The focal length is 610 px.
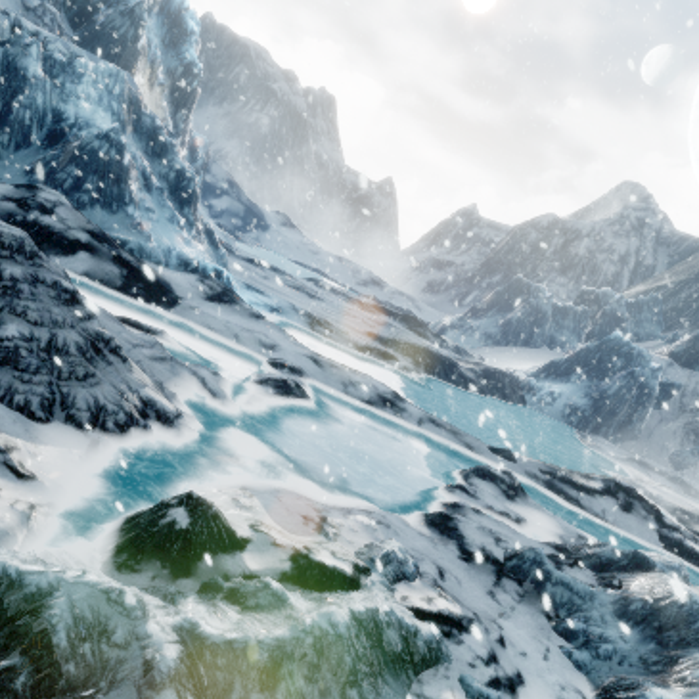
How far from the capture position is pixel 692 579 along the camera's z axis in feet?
46.8

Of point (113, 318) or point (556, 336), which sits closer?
point (113, 318)

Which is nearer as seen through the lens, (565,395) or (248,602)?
(248,602)

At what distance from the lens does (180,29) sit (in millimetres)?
39008

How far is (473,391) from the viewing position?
92.9ft

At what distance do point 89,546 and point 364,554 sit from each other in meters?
2.78

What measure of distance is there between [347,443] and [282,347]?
4273 mm

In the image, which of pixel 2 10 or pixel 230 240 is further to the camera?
pixel 230 240

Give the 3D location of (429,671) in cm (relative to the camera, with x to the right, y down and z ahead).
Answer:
(70, 282, 512)

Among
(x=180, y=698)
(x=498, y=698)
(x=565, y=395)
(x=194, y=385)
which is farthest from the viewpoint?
(x=565, y=395)

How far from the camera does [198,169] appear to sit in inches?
1670

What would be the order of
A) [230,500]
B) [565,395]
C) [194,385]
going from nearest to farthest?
[230,500] → [194,385] → [565,395]

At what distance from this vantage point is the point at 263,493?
719cm

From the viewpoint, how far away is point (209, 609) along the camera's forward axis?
4233 mm

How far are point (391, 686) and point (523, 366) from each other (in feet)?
131

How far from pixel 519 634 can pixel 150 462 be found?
472 cm

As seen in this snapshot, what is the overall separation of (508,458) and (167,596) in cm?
1284

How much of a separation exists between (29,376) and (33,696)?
4263mm

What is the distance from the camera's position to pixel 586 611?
24.3 feet

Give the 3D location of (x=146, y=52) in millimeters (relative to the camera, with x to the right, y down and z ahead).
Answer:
(-11302, -16204, 35330)

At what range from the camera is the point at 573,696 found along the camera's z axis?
5927 millimetres

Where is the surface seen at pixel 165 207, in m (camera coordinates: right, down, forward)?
(-6.59, -4.93, 22.25)

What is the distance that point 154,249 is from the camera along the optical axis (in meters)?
19.0
